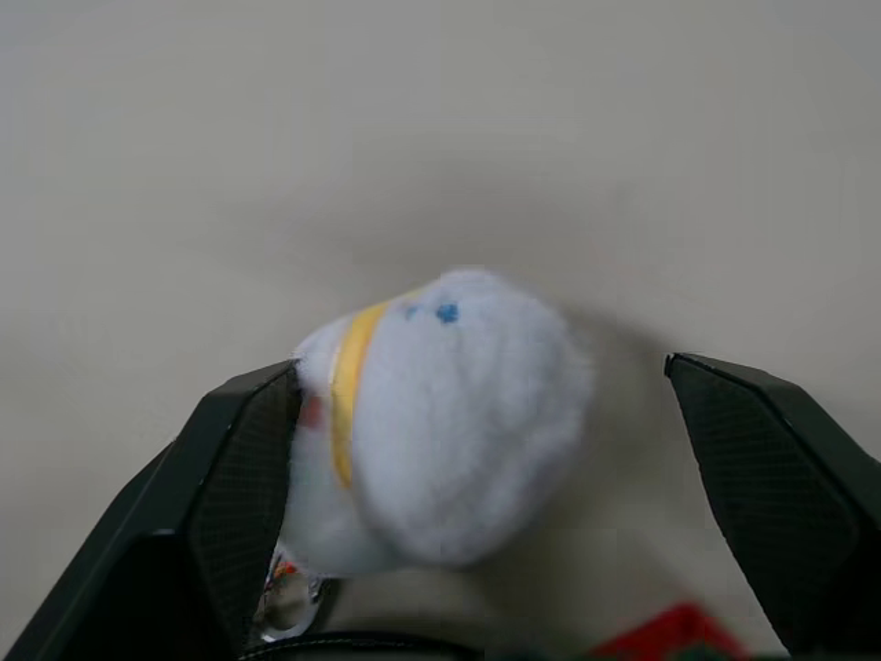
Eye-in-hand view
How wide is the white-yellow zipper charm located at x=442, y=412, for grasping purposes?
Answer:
0.048 m.
